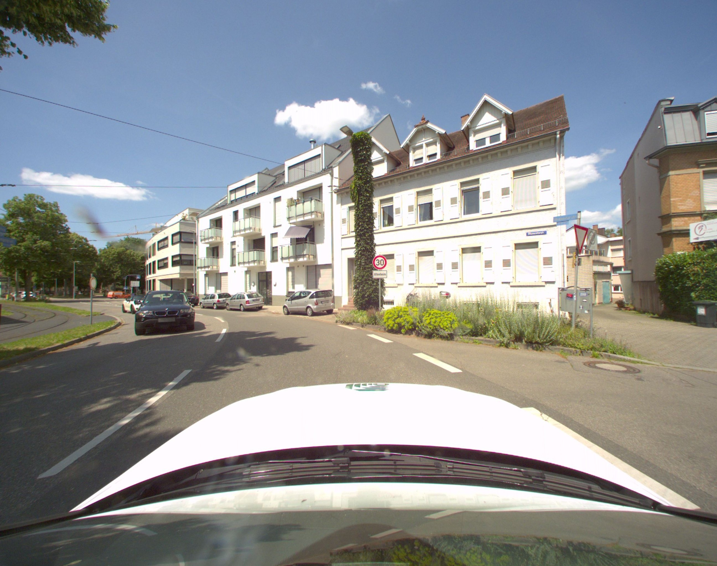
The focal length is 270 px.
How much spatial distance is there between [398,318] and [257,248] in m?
21.3

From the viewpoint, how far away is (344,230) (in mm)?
19139

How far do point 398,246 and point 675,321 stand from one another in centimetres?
1268

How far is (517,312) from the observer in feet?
27.3

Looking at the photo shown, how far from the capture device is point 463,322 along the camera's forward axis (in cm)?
792

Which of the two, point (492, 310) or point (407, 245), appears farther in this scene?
point (407, 245)

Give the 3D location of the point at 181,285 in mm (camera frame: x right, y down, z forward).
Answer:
(-27675, 671, 40772)

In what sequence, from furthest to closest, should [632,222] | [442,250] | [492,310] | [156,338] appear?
[632,222]
[442,250]
[156,338]
[492,310]

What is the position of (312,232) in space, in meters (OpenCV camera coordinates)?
(-4.19, -3.95, 22.08)

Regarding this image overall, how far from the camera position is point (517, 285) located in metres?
13.2

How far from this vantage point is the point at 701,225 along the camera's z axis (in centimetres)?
1060

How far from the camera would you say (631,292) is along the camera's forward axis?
19915mm

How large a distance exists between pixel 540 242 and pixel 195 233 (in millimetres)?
34945

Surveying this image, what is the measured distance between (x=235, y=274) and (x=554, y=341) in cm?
2732

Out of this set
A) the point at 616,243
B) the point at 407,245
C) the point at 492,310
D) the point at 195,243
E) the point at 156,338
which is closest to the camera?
the point at 492,310

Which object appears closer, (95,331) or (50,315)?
(95,331)

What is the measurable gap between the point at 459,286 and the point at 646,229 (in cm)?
1252

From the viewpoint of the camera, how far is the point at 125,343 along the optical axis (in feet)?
26.7

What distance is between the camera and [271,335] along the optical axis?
8.88 m

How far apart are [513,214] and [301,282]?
15410 millimetres

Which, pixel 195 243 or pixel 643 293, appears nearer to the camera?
pixel 643 293

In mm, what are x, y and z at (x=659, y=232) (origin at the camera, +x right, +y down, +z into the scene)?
(14718, -2402, 13339)

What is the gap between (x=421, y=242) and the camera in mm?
15931
